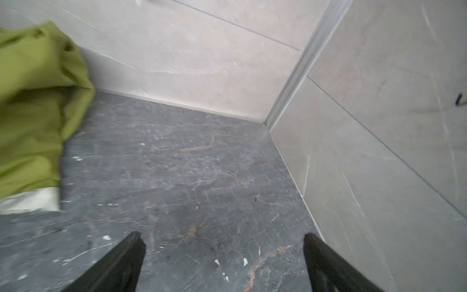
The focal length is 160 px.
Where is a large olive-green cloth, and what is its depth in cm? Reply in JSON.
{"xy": [62, 83], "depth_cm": 26.6}
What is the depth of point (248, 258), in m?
0.27
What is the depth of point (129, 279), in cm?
8.0
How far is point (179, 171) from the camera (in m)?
0.34
